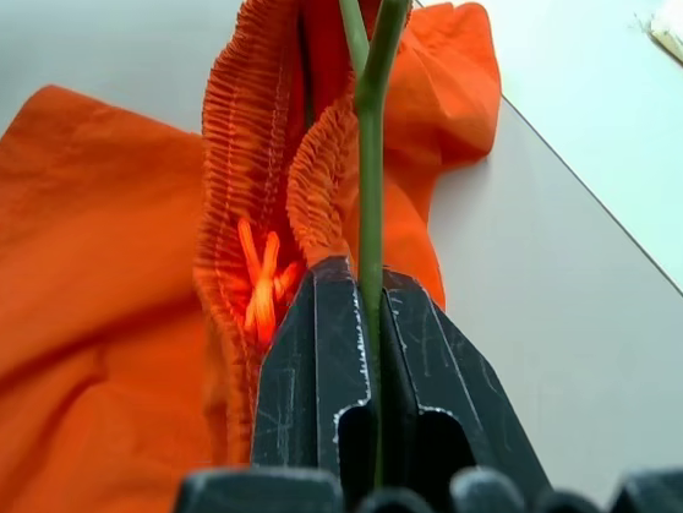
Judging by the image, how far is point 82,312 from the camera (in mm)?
196

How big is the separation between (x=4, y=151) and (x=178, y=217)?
0.288ft

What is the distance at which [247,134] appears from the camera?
14.4 centimetres

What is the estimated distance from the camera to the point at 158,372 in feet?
0.638

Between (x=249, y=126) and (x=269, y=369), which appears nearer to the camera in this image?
(x=269, y=369)

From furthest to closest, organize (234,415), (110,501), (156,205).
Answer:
1. (156,205)
2. (110,501)
3. (234,415)

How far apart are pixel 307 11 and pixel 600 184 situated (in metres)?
0.255

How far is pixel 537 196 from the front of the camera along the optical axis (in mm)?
306

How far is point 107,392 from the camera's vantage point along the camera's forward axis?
0.185 m

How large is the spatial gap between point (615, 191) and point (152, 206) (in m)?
0.285

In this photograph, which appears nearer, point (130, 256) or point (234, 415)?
point (234, 415)

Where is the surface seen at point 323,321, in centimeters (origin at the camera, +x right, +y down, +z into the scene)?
(-0.3, 0.9, 7.1)

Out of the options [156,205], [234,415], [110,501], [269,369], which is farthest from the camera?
[156,205]

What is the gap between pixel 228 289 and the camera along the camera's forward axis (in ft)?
0.422

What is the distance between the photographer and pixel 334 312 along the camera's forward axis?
0.238 feet

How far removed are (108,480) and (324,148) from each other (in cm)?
13.7

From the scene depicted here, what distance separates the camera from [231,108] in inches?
5.69

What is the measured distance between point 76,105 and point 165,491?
0.181m

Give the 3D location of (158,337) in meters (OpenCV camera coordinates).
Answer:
(-0.077, 0.034, 0.203)

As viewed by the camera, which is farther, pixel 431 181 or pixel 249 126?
pixel 431 181

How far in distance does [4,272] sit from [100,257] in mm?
37

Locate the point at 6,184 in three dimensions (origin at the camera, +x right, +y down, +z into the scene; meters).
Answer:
(-0.157, -0.034, 0.218)

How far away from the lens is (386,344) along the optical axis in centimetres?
7.2
